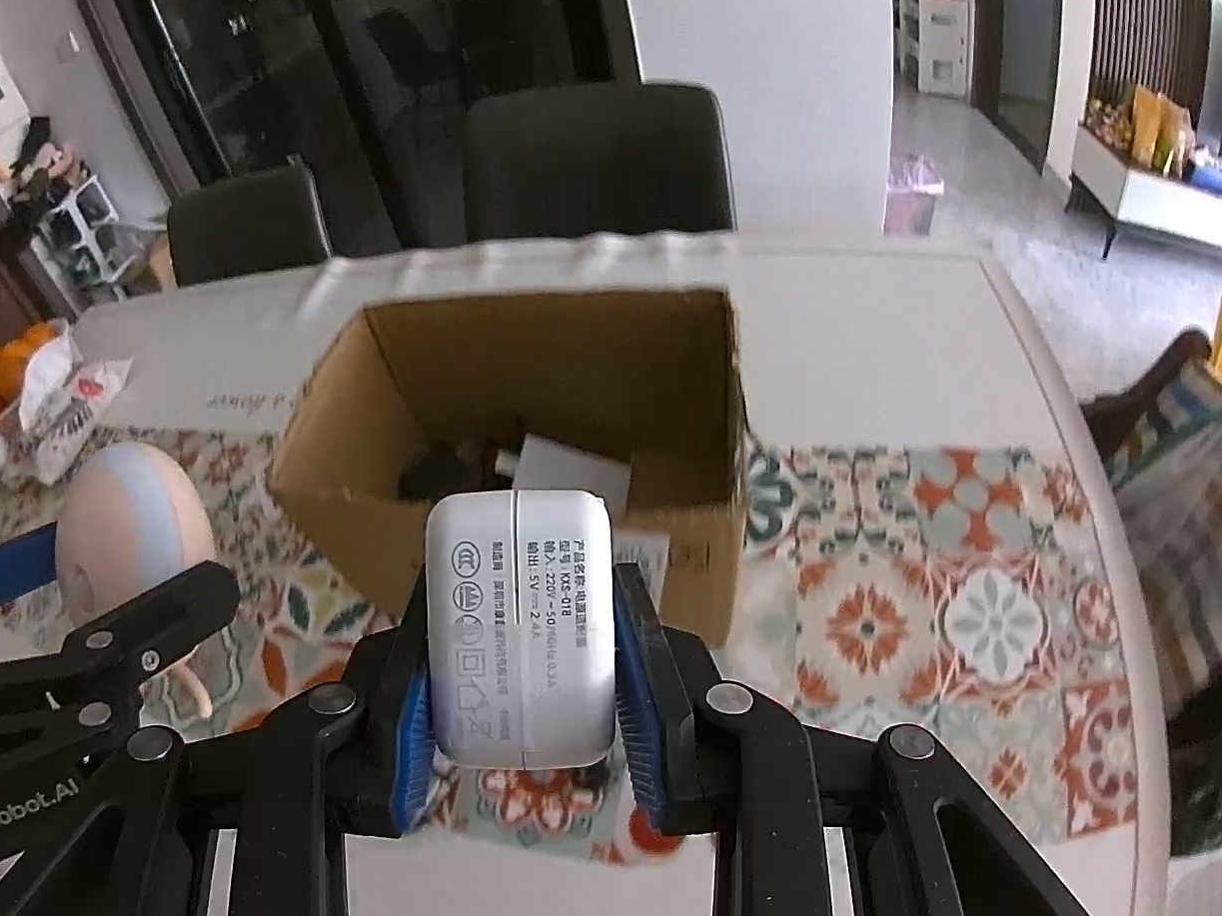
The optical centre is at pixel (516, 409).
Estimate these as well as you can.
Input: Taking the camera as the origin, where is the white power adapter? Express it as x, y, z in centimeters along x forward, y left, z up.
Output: (8.6, 0.2, -2.0)
